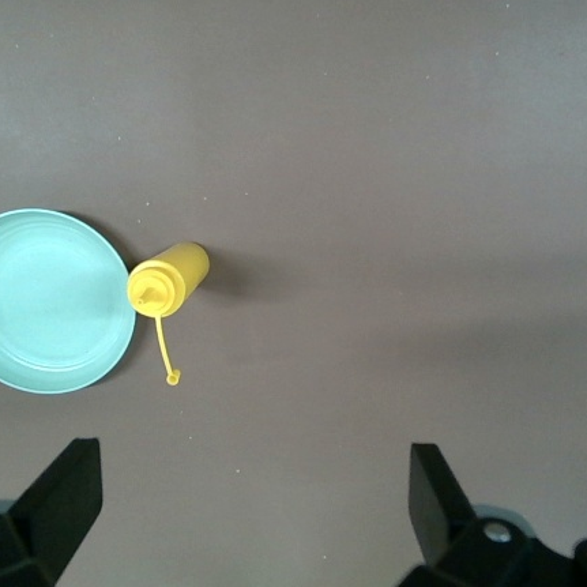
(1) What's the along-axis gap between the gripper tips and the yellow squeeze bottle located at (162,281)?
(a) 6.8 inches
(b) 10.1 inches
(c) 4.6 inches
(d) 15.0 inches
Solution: b
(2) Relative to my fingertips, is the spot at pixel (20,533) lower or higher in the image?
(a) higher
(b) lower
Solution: b
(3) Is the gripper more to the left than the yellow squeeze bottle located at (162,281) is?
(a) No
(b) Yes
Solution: a
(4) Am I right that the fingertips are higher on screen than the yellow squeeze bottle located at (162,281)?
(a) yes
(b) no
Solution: b
